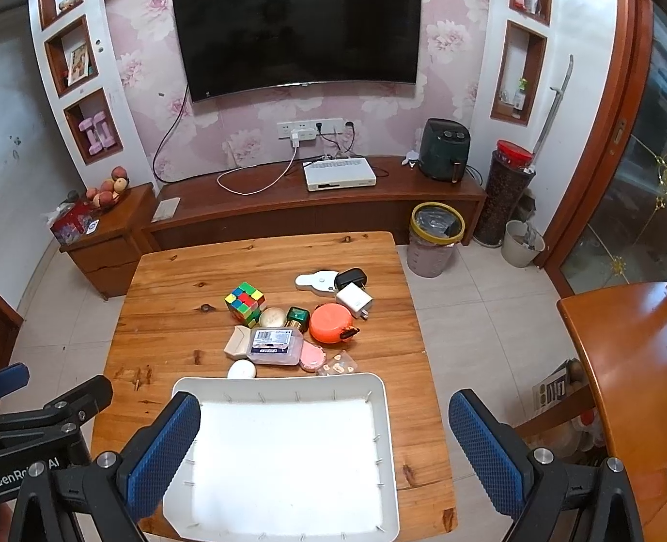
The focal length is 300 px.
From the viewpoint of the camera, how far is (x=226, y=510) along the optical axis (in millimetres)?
315

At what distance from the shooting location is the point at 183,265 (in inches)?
25.47

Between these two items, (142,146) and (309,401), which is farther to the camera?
(142,146)

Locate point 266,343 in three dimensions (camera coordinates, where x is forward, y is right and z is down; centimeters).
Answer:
(47.2, -11.0, 11.7)

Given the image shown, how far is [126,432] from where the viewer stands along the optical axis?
0.382 metres

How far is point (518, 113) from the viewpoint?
1299mm

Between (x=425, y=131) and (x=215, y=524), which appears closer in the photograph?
(x=215, y=524)

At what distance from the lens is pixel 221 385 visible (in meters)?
0.398

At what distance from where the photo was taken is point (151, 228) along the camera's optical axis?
124.8 centimetres

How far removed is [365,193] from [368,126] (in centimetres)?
43.6

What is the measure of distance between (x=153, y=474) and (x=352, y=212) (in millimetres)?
1368

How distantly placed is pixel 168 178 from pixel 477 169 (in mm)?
1779

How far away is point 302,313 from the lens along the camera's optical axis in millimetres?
514

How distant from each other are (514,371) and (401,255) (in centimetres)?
81.9

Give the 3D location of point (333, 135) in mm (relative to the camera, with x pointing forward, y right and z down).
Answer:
(1460, 3, -713)

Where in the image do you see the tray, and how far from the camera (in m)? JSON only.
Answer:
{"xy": [380, 401], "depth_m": 0.392}

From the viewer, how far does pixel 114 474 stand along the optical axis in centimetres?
5.3
